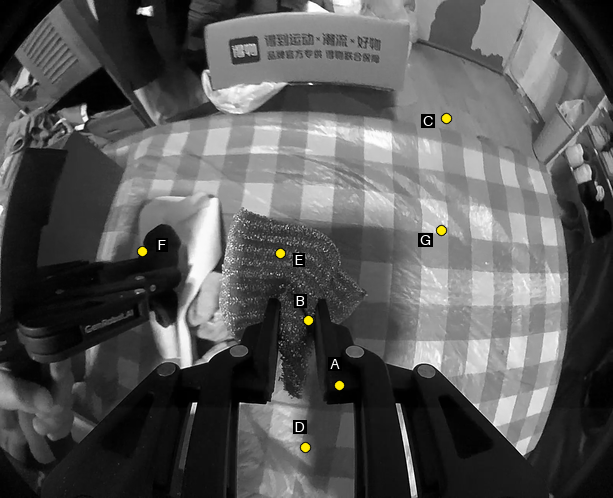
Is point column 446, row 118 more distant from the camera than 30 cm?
yep
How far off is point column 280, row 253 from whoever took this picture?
12.1 cm
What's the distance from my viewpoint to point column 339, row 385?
6.3 cm
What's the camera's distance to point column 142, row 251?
21.7 cm
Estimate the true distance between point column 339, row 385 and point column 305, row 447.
16.2 cm
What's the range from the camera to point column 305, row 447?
15.3 cm
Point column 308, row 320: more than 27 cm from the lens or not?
nope
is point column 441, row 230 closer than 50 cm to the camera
yep
